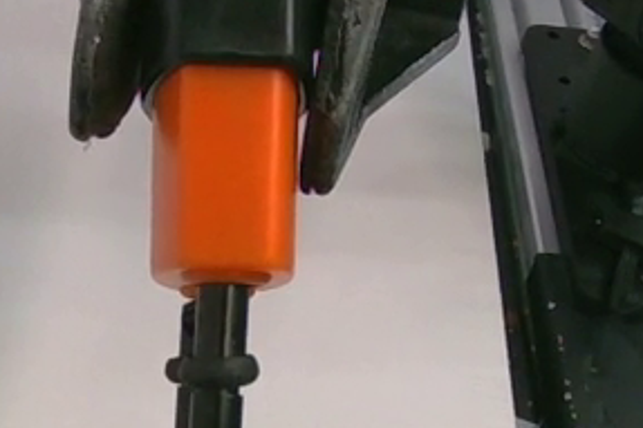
Q: how wide the orange lock at x=225, y=171 is (centimeters)?
A: 1.8 centimetres
Q: The orange lock at x=225, y=171 — how long is it (centimeters)?
A: 2.7 centimetres
Q: Please report the distance between the lens and the orange lock at x=225, y=171. Use centimeters.
A: 12.1 centimetres
